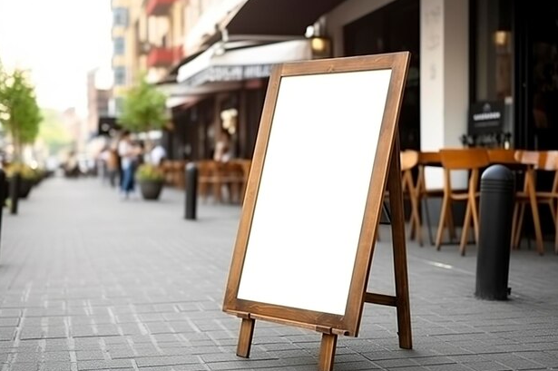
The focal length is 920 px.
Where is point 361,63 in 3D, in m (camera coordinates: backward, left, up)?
(-4.81, -0.43, 0.64)

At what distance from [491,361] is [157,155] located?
29237mm

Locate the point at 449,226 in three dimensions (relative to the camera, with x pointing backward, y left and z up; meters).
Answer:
(-10.61, -1.97, -0.47)

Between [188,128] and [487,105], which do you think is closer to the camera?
[487,105]

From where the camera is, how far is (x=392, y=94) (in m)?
4.64

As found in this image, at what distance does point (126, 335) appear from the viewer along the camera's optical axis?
220 inches

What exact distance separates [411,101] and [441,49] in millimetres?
1781

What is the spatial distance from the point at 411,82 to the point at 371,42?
1714mm

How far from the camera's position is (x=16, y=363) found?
4829mm

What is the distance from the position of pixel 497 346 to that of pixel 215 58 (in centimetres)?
1219

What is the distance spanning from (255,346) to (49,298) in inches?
95.2

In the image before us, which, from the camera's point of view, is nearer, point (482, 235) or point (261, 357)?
point (261, 357)

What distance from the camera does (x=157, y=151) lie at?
33.4 m

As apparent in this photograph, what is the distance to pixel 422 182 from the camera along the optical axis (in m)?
10.6

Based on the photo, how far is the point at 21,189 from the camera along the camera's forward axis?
24.6 metres

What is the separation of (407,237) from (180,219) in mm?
5548

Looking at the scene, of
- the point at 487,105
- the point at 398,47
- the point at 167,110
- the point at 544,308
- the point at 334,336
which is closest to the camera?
the point at 334,336

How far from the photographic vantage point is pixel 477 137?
12.6m

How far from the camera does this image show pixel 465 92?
42.1 ft

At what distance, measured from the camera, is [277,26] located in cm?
1603

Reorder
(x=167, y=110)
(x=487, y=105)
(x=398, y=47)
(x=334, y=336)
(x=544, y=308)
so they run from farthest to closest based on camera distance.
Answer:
(x=167, y=110), (x=398, y=47), (x=487, y=105), (x=544, y=308), (x=334, y=336)

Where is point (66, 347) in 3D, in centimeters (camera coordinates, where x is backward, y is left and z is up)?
(-522, 121, -92)

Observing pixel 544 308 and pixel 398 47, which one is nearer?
pixel 544 308
